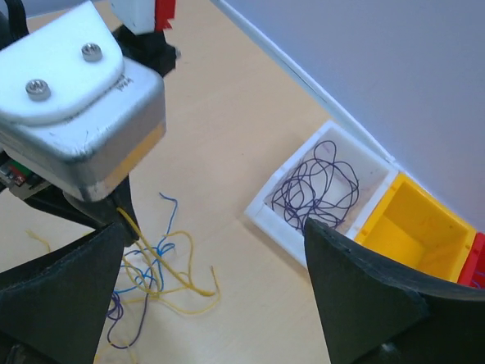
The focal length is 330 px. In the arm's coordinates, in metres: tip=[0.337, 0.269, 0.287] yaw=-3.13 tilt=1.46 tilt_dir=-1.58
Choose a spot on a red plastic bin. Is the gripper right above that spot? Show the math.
Red plastic bin: pixel (467, 277)
Where the gripper would land: (176, 328)
Error right in the image ≈ 0.325 m
Error up in the image ≈ 0.049 m
Image right, in the arm's axes = (cos(yaw), sin(yaw)) = (cos(-3.13), sin(-3.13)) = (-1.000, -0.012)
Image up, in the arm's axes = (-sin(yaw), cos(yaw)) = (0.012, -1.000)
Move = error right × image right + error up × image up = 0.325 × (-1.000, -0.012) + 0.049 × (0.012, -1.000) = (-0.324, -0.053) m
Goal = tip + move = (0.337, 0.269) + (-0.324, -0.053) = (0.013, 0.216) m
Distance to move = √((-0.324)² + (-0.053)²) = 0.328 m
Lined up (within 0.02 m)? 0.328 ≥ 0.02, so no
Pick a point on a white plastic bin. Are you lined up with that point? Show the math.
White plastic bin: pixel (374, 171)
Where the gripper would land: (176, 328)
Error right in the image ≈ 0.254 m
Error up in the image ≈ 0.198 m
Image right, in the arm's axes = (cos(yaw), sin(yaw)) = (cos(-3.13), sin(-3.13)) = (-1.000, -0.012)
Image up, in the arm's axes = (-sin(yaw), cos(yaw)) = (0.012, -1.000)
Move = error right × image right + error up × image up = 0.254 × (-1.000, -0.012) + 0.198 × (0.012, -1.000) = (-0.252, -0.201) m
Goal = tip + move = (0.337, 0.269) + (-0.252, -0.201) = (0.085, 0.068) m
Distance to move = √((-0.252)² + (-0.201)²) = 0.322 m
Lined up (within 0.02 m)? 0.322 ≥ 0.02, so no
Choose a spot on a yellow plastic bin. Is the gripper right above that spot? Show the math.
Yellow plastic bin: pixel (409, 229)
Where the gripper would land: (176, 328)
Error right in the image ≈ 0.325 m
Error up in the image ≈ 0.139 m
Image right, in the arm's axes = (cos(yaw), sin(yaw)) = (cos(-3.13), sin(-3.13)) = (-1.000, -0.012)
Image up, in the arm's axes = (-sin(yaw), cos(yaw)) = (0.012, -1.000)
Move = error right × image right + error up × image up = 0.325 × (-1.000, -0.012) + 0.139 × (0.012, -1.000) = (-0.323, -0.143) m
Goal = tip + move = (0.337, 0.269) + (-0.323, -0.143) = (0.014, 0.126) m
Distance to move = √((-0.323)² + (-0.143)²) = 0.353 m
Lined up (within 0.02 m)? 0.353 ≥ 0.02, so no
